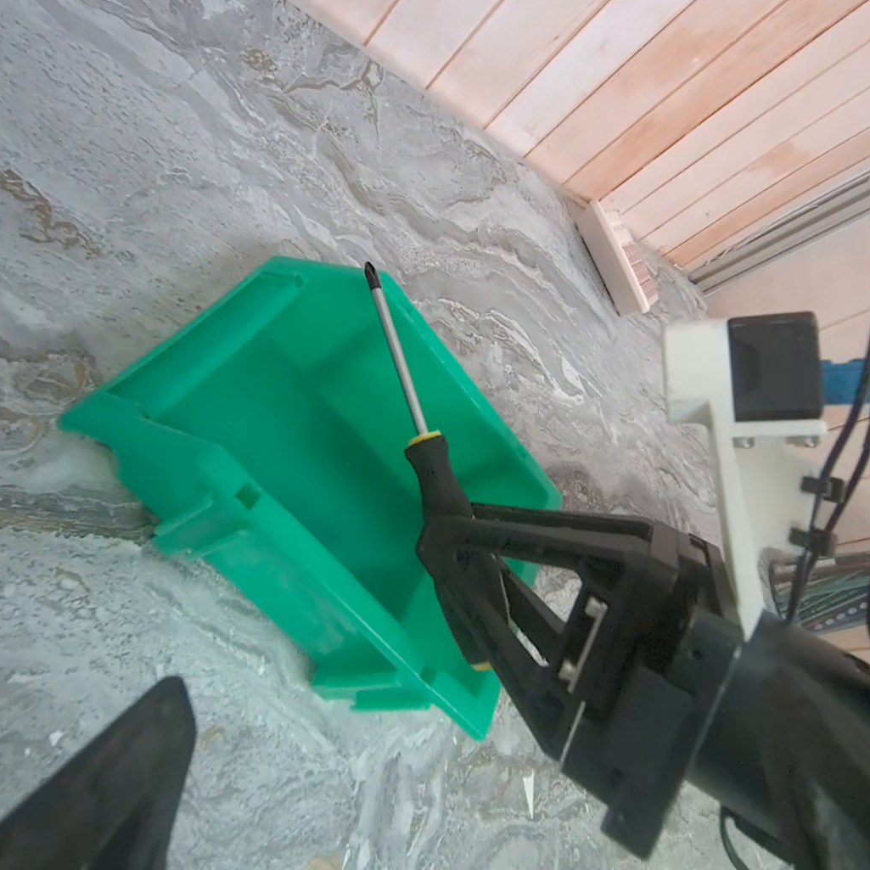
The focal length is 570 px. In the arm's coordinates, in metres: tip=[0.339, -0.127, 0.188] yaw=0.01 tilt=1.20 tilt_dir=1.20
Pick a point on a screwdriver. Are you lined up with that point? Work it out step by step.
Screwdriver: at (422, 459)
Where the gripper would land if lowered vertically: (142, 729)
Offset right in the picture ~ 0.046 m
Offset up in the picture ~ 0.080 m
Picture right, in the arm's axes = (cos(yaw), sin(yaw)) = (cos(0.01), sin(0.01)) = (1.000, 0.010)
Picture up, in the arm's axes = (-sin(yaw), cos(yaw)) = (-0.010, 1.000)
Move = offset right * picture right + offset up * picture up = 0.046 * (1.000, 0.010) + 0.080 * (-0.010, 1.000) = (0.045, 0.080) m
New position = tip + move = (0.339, -0.127) + (0.045, 0.080) = (0.384, -0.047) m
Length of the move = sqrt(0.045**2 + 0.080**2) = 0.092 m
Lined up (within 0.02 m)? 0.092 >= 0.02, so no
